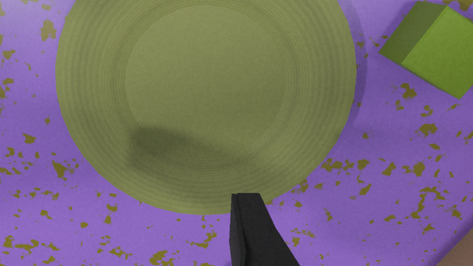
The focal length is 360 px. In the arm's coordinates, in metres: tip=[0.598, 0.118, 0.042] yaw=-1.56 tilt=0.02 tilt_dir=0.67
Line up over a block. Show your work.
Block: pixel (441, 47)
Going straight down, the gripper lands at: (140, 120)
Offset right in the picture: about 0.153 m
Offset up in the picture: about 0.050 m
Picture right, in the arm's axes = (cos(yaw), sin(yaw)) = (cos(-1.56), sin(-1.56)) = (0.011, -1.000)
Picture up, in the arm's axes = (-sin(yaw), cos(yaw)) = (1.000, 0.011)
Move = offset right * picture right + offset up * picture up = 0.153 * (0.011, -1.000) + 0.050 * (1.000, 0.011) = (0.052, -0.152) m
Goal = tip + move = (0.598, 0.118) + (0.052, -0.152) = (0.650, -0.034) m
Distance to move = sqrt(0.052^2 + (-0.152)^2) = 0.161 m
Lined up already (within 0.02 m)? 0.161 >= 0.02, so no
